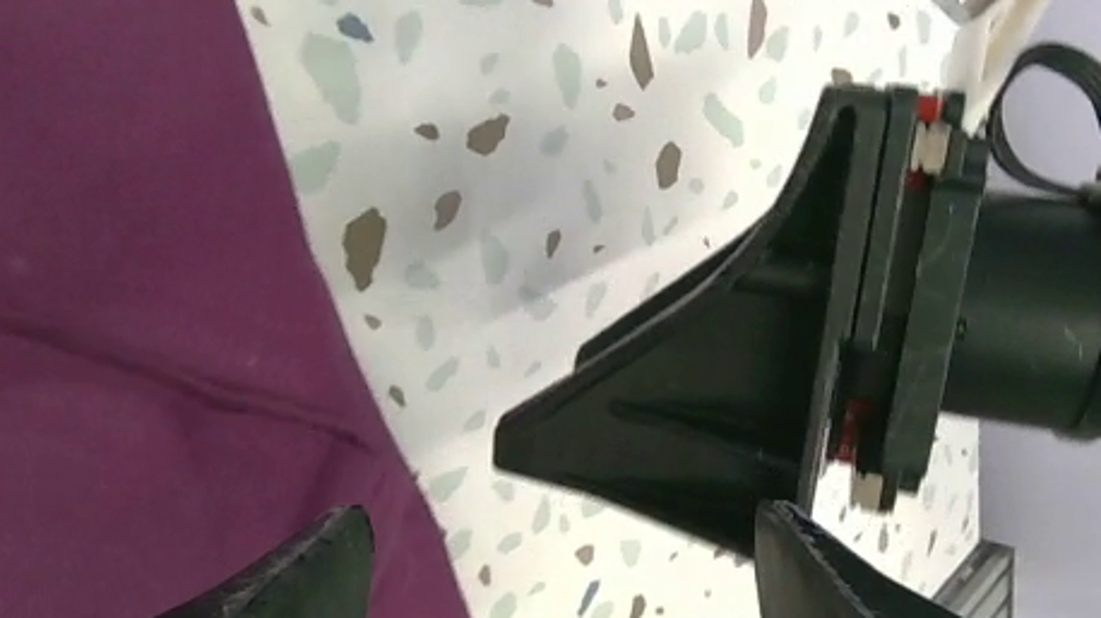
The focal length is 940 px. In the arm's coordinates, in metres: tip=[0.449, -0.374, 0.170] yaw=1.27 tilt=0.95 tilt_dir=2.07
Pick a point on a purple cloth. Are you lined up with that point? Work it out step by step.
Purple cloth: at (102, 393)
Where the gripper would land if lowered vertically: (250, 387)
Gap right in the image ≈ -0.034 m
Gap up in the image ≈ 0.004 m
Image right, in the arm's axes = (cos(yaw), sin(yaw)) = (cos(1.27), sin(1.27)) = (0.296, 0.955)
Image up, in the arm's axes = (-sin(yaw), cos(yaw)) = (-0.955, 0.296)
Move = gap right * image right + gap up * image up = -0.034 * (0.296, 0.955) + 0.004 * (-0.955, 0.296) = (-0.014, -0.031) m
Target = tip + move = (0.449, -0.374) + (-0.014, -0.031) = (0.435, -0.405) m
Distance to move = sqrt((-0.014)^2 + (-0.031)^2) = 0.034 m
Lined up (within 0.02 m)? 0.034 >= 0.02, so no
